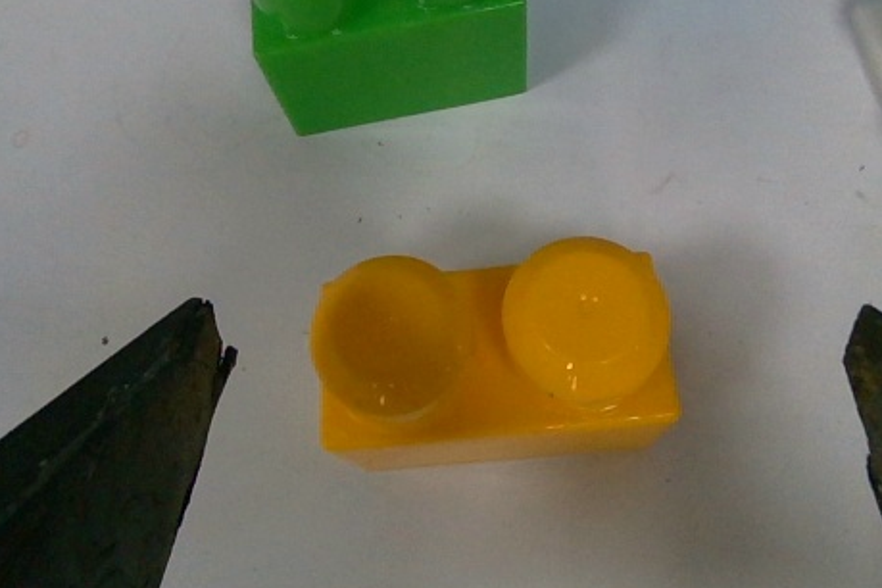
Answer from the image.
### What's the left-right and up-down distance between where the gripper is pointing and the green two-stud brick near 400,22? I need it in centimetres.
2.1 cm left and 1.4 cm up, roughly.

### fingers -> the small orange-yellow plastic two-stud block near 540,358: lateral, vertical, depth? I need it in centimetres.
The small orange-yellow plastic two-stud block near 540,358 is 0.4 cm right, 1.4 cm down and 1.0 cm forward.

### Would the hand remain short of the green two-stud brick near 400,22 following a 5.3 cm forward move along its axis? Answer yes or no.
yes

